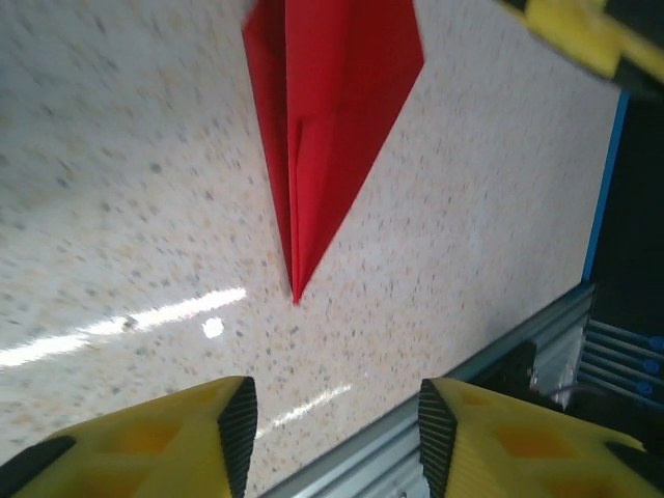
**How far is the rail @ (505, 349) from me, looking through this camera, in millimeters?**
426 millimeters.

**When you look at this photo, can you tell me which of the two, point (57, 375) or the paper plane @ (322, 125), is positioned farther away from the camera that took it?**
The paper plane @ (322, 125).

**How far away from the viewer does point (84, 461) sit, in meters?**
0.057 meters.

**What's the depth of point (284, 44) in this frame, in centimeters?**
17.2 centimeters.

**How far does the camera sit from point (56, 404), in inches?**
5.9 inches.

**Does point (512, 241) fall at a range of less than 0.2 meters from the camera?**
No.

